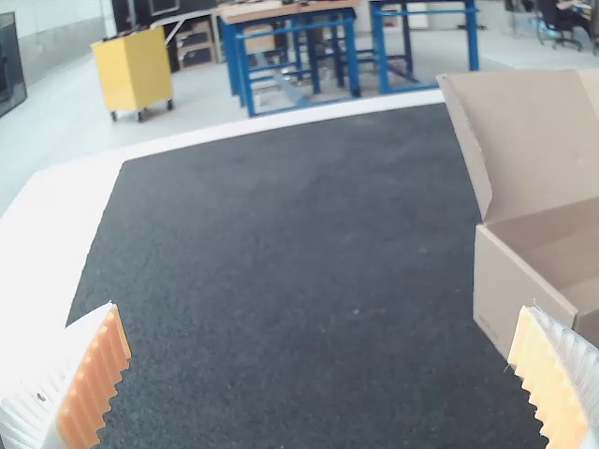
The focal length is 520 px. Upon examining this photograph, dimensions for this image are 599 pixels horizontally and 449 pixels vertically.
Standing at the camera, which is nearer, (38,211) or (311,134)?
(38,211)

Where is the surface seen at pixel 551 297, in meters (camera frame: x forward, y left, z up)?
(0.285, -0.140, -0.039)

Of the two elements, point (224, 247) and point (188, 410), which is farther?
point (224, 247)

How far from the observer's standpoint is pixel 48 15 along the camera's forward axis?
5.601m

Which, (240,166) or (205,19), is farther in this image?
(205,19)

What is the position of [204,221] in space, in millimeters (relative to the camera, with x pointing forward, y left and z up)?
(639, 149, 16)

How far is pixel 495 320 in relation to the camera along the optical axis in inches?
14.62

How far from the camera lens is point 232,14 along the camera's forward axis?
106.07 inches

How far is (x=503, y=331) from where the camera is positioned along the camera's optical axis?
36.1 cm

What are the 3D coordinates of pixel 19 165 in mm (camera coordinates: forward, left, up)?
(3769, 2683, 608)

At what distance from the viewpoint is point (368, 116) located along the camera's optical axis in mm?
969

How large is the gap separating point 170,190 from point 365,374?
0.485m

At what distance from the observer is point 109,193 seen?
2.560ft

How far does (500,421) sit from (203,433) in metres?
0.207

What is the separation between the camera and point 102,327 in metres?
0.113

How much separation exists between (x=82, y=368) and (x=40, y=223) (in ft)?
2.400

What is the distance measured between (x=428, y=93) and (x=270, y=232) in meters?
0.670

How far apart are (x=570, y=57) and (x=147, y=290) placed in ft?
18.905

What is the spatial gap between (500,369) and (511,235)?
10.4 centimetres

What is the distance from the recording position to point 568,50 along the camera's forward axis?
5363 millimetres

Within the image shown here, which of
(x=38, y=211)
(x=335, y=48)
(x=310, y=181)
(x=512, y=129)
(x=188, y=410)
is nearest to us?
(x=188, y=410)

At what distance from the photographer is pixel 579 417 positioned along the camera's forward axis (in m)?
0.086

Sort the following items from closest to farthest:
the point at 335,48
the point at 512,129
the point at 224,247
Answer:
1. the point at 512,129
2. the point at 224,247
3. the point at 335,48
